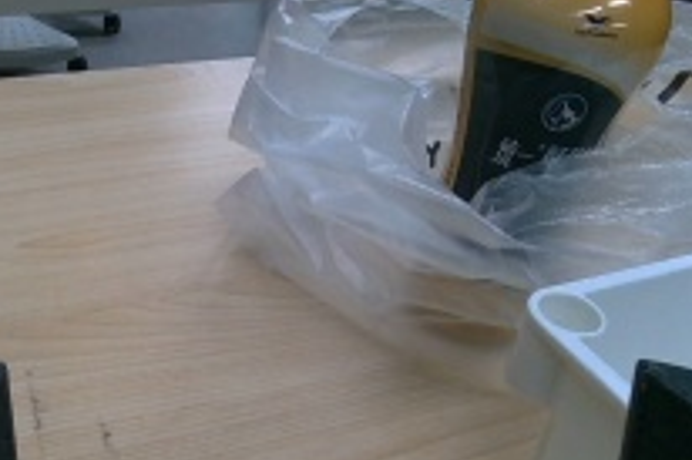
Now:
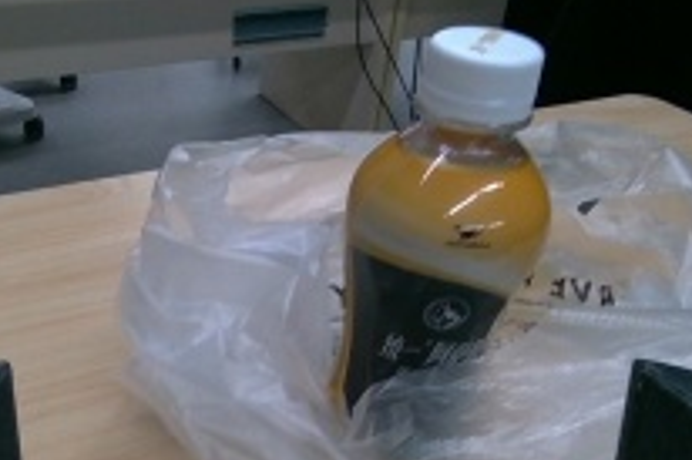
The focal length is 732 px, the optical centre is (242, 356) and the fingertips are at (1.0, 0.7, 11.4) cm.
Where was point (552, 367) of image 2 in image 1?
[664, 161]
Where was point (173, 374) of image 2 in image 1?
[302, 164]
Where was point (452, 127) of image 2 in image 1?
out of view
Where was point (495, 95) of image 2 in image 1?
out of view
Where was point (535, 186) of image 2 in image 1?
out of view
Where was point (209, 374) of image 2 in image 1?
[341, 157]
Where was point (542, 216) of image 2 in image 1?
[662, 27]
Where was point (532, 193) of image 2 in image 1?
out of view
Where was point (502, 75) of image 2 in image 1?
out of view
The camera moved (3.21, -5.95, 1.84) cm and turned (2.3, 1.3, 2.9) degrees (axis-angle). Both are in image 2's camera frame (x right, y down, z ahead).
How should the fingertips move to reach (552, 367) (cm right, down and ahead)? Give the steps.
Match in image 1: (664, 161)
Lens distortion: small
Corrected for the turn = (664, 161) rotated by (-2.3, -1.3, -2.9) degrees = (629, 174)
Parallax in y = 174 − 367 = -193 px
Pixels from centre = 174 − 356 = -182 px
Depth = (focal length × move down − pixels from centre × move ahead) / parallax = (732 × (-5.95) − (-182) × 1.84) / (-193) = (-4355.4 − (-334.88)) / (-193) = -4020.52 / (-193) = 20.8 cm
Right of the camera = (x − centre x) × depth / focal length = (552 − 242) × 20.8 / 732 = 8.8 cm
Down from the camera = (y − centre y) × depth / focal length = (367 − 356) × 20.8 / 732 = 0.3 cm
From the fingertips = (right, down, depth) − fingertips = (8.8, 0.3, 20.8) − (1.0, 0.7, 11.4) = (7.8, -0.4, 9.4) cm
Would closing now pinch that exact spot? no
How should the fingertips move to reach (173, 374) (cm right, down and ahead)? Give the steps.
Match in image 1: (302, 164)
Lens distortion: small
Corrected for the turn = (302, 164) rotated by (-2.3, -1.3, -2.9) degrees = (276, 193)
Parallax in y = 193 − 374 = -181 px
Pixels from centre = 193 − 356 = -163 px
Depth = (focal length × move down − pixels from centre × move ahead) / parallax = (732 × (-5.95) − (-163) × 1.84) / (-181) = (-4355.4 − (-299.92)) / (-181) = -4055.48 / (-181) = 22.4 cm
Right of the camera = (x − centre x) × depth / focal length = (173 − 242) × 22.4 / 732 = -2.1 cm
Down from the camera = (y − centre y) × depth / focal length = (374 − 356) × 22.4 / 732 = 0.6 cm
From the fingertips = (right, down, depth) − fingertips = (-2.1, 0.6, 22.4) − (1.0, 0.7, 11.4) = (-3.1, -0.1, 11.0) cm
Would closing now pinch that exact spot? no
